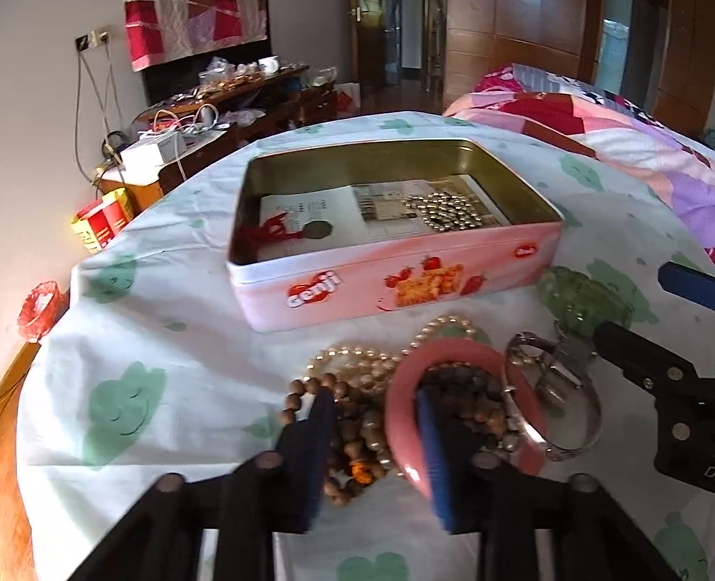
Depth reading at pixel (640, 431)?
~0.115 m

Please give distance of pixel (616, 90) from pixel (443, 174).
~3.865 m

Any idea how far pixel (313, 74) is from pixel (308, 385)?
~2.016 m

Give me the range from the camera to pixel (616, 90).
~2.260 m

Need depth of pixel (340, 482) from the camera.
~0.111 m

